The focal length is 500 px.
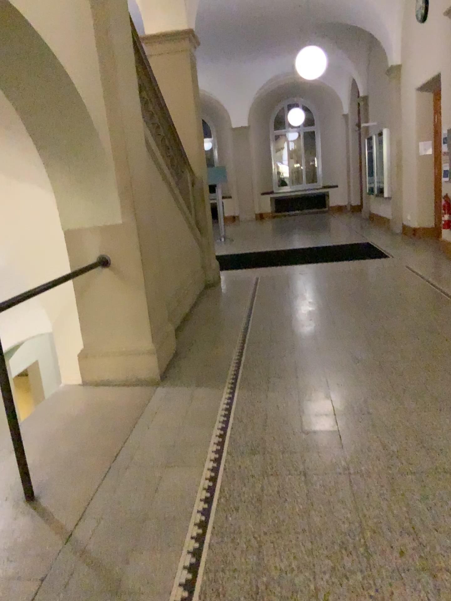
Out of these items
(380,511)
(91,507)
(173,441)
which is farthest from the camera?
(173,441)

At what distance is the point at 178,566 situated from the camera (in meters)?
1.86

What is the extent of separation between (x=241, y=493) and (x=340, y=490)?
1.44 ft

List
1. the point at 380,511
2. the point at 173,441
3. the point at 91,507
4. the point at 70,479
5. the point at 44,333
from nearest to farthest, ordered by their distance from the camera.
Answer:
the point at 380,511
the point at 91,507
the point at 70,479
the point at 173,441
the point at 44,333

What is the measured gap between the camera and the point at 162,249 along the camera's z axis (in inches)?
182

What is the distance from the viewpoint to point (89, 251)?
3584 mm

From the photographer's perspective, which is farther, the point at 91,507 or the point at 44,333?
the point at 44,333

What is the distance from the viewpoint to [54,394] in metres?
3.64

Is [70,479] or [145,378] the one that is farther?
[145,378]

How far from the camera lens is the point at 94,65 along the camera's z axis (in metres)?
3.08

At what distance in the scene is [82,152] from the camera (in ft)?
10.8

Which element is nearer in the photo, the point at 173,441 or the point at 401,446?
the point at 401,446

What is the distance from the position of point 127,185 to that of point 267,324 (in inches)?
77.7

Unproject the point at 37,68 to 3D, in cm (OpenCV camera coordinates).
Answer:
(-103, -124, 275)

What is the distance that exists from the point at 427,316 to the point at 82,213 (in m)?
3.16

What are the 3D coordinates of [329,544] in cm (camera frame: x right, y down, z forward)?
(39, 95, 189)

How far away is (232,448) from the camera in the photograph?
265 centimetres

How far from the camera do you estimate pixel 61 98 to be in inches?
116

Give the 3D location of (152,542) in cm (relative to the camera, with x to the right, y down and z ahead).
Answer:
(-29, 99, 199)

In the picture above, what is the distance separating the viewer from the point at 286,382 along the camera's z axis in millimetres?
3402

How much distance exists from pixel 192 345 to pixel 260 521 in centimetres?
240

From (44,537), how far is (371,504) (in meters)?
1.37

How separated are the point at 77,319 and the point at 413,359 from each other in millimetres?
2497
